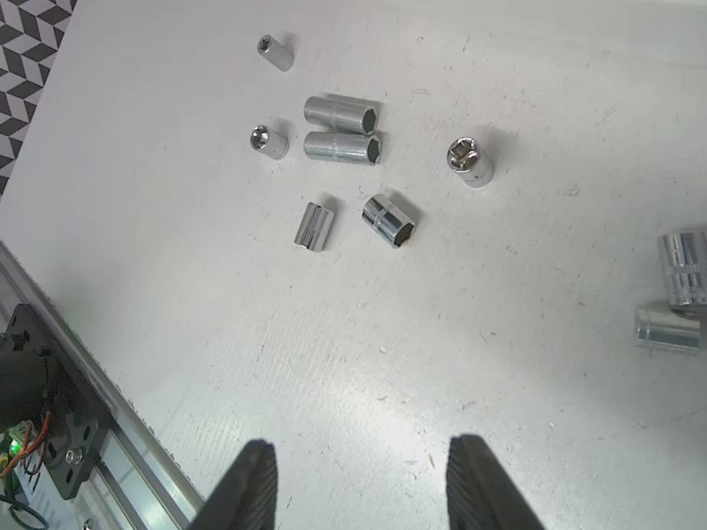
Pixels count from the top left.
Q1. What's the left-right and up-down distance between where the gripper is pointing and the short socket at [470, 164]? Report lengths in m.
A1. right 0.064; up 0.014

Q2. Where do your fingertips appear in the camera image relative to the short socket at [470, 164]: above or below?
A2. below

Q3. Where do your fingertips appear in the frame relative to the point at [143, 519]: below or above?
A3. above

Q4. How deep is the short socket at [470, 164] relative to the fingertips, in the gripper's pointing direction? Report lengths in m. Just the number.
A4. 0.127

